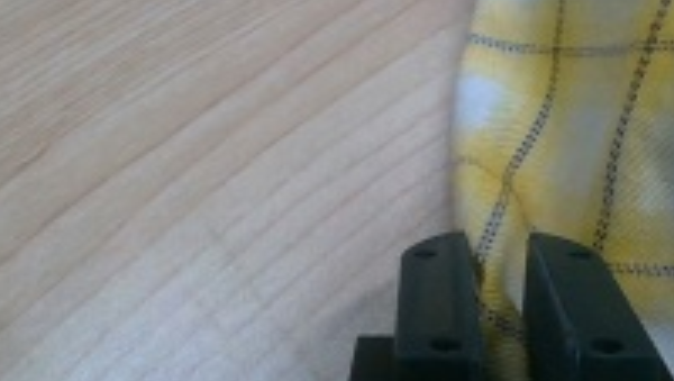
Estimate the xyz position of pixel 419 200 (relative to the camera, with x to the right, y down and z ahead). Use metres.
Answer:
(0.014, 0.002, 0.121)

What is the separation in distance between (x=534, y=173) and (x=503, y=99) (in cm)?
1.4

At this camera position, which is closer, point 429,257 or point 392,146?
point 429,257

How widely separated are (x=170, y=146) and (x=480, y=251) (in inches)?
2.48

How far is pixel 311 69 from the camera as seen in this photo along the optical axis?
0.143 m

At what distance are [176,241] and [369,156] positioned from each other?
36 mm

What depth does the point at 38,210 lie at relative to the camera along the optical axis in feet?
0.446

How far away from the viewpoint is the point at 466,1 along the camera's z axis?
0.474ft

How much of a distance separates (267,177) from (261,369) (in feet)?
0.115

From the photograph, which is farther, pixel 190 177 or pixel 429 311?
pixel 190 177

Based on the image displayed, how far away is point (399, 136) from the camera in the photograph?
0.131 metres

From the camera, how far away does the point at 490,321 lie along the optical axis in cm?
9.8

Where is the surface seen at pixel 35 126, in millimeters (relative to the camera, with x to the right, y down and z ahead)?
(-55, -11, 146)

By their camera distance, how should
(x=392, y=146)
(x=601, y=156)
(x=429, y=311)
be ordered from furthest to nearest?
(x=392, y=146), (x=601, y=156), (x=429, y=311)

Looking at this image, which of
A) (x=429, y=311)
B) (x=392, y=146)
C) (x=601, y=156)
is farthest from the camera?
(x=392, y=146)

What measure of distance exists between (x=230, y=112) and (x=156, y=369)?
0.161 feet

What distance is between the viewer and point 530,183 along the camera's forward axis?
11.7cm

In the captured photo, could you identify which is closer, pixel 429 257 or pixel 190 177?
pixel 429 257

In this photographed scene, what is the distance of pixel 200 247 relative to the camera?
0.127m

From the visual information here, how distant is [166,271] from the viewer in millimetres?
126

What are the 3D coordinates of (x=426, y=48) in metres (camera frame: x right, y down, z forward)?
(0.017, -0.026, 0.140)

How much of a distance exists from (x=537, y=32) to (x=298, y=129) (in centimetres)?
4.6

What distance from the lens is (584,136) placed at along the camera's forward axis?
4.45 inches
